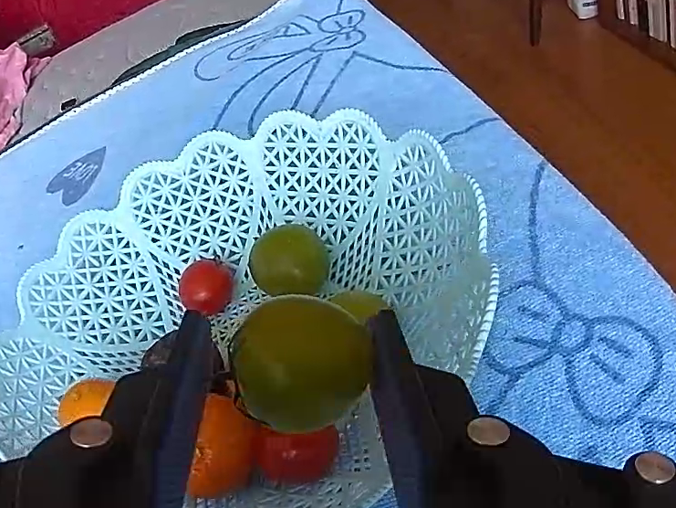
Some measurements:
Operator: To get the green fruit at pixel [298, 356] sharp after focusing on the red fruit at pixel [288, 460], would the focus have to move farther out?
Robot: no
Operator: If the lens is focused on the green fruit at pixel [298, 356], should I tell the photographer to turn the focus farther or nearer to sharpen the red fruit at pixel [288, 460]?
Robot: farther
